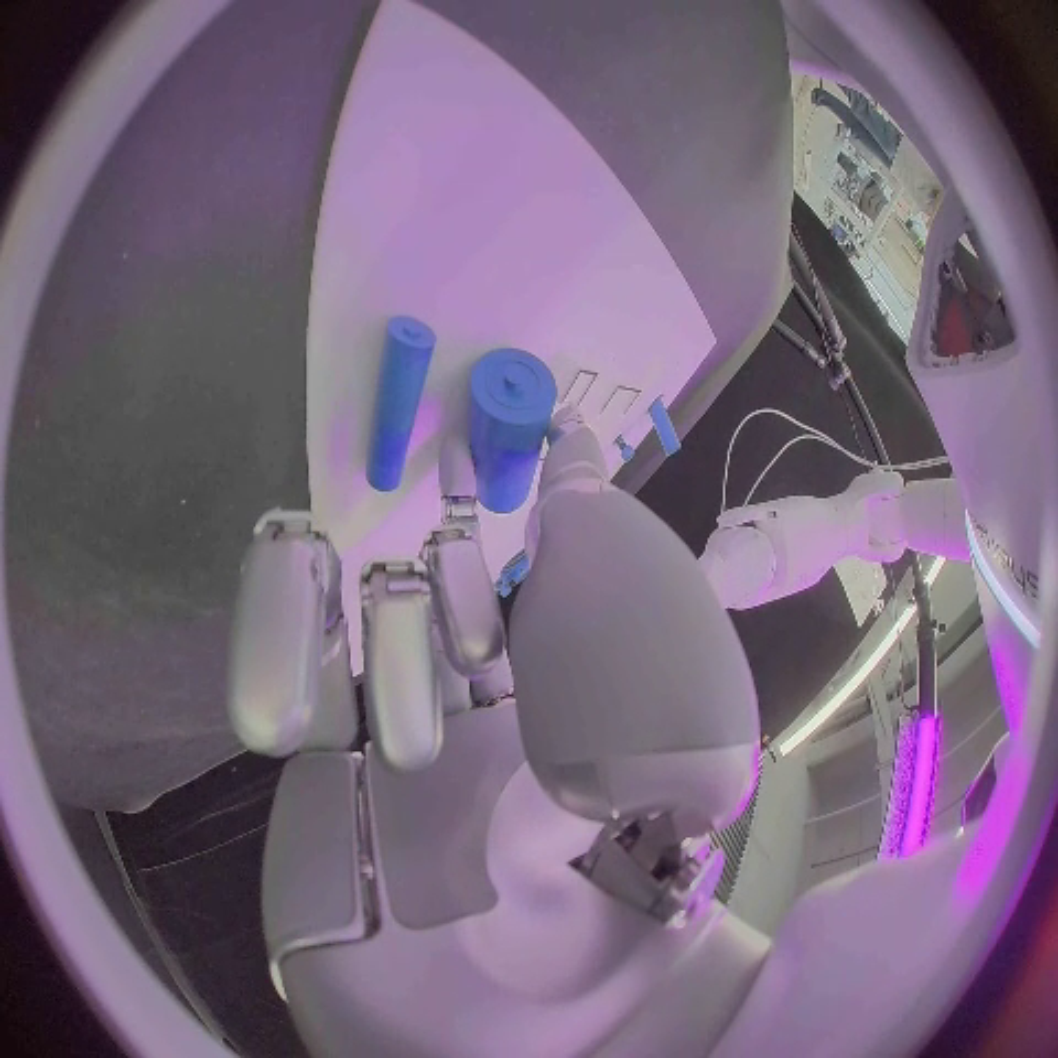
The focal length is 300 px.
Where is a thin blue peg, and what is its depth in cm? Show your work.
Pixel: (397, 397)
Edges: (385, 489), (413, 319)
Apparent size = √((413 − 385)² + (489 − 319)²) = 172 px
Real size ≈ 4.7 cm
Depth = focal length × real size ÷ apparent size = 300 × 4.7 ÷ 172 = 8.2 cm
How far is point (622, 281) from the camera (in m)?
0.12
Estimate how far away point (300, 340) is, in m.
0.06
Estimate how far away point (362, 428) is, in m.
0.09
